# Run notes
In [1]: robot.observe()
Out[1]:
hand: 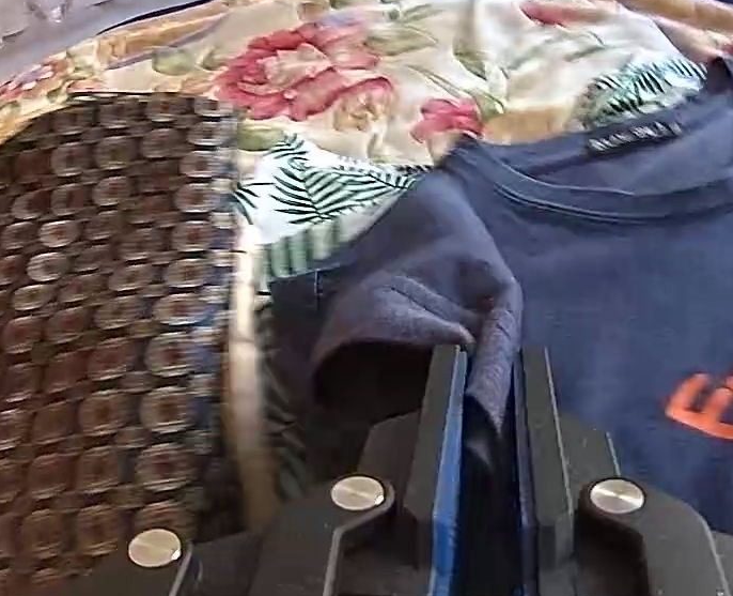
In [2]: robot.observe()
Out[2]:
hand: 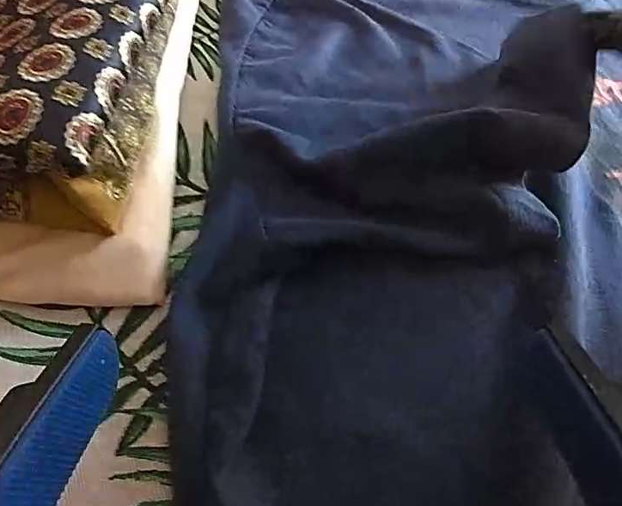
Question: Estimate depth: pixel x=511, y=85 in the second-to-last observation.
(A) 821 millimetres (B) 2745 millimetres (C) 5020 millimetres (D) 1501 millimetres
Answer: (A) 821 millimetres

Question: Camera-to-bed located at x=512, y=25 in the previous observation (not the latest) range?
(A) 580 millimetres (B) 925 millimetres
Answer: (B) 925 millimetres

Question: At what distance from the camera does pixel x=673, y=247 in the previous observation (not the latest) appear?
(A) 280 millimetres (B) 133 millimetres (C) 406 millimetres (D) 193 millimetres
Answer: (A) 280 millimetres

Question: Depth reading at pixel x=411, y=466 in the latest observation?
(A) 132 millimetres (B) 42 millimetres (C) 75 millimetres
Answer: (A) 132 millimetres

